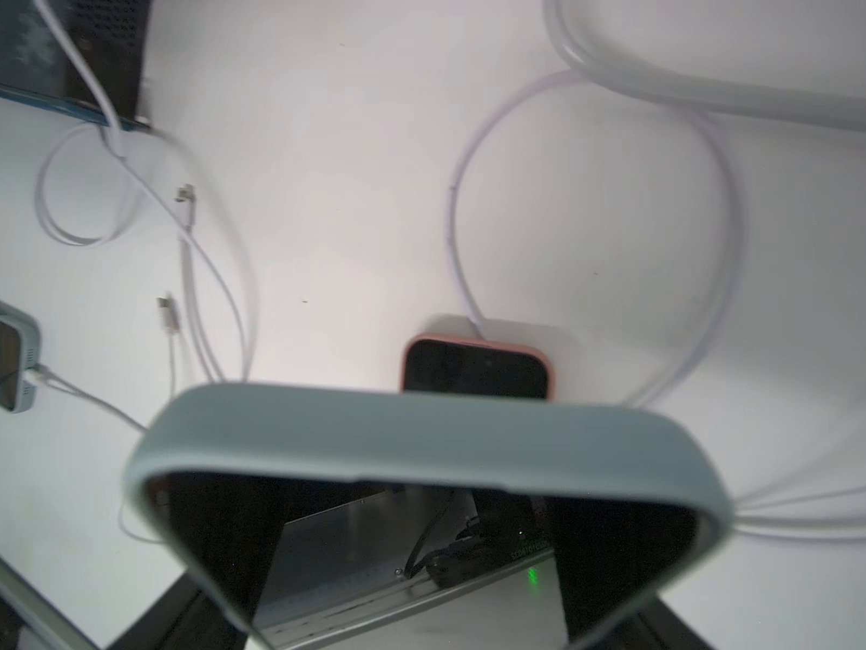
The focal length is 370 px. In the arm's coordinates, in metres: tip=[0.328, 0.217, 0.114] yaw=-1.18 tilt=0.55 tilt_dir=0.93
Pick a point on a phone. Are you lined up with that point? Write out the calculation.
Phone: pixel (448, 364)
Where the gripper would land: (465, 423)
Gap right in the image ≈ -0.007 m
Gap up in the image ≈ 0.031 m
Image right, in the arm's axes = (cos(yaw), sin(yaw)) = (cos(-1.18), sin(-1.18)) = (0.381, -0.925)
Image up, in the arm's axes = (-sin(yaw), cos(yaw)) = (0.925, 0.381)
Move = gap right × image right + gap up × image up = -0.007 × (0.381, -0.925) + 0.031 × (0.925, 0.381) = (0.026, 0.018) m
Goal = tip + move = (0.328, 0.217) + (0.026, 0.018) = (0.354, 0.235) m
Distance to move = √(0.026² + 0.018²) = 0.032 m
Lined up (within 0.02 m)? 0.032 ≥ 0.02, so no
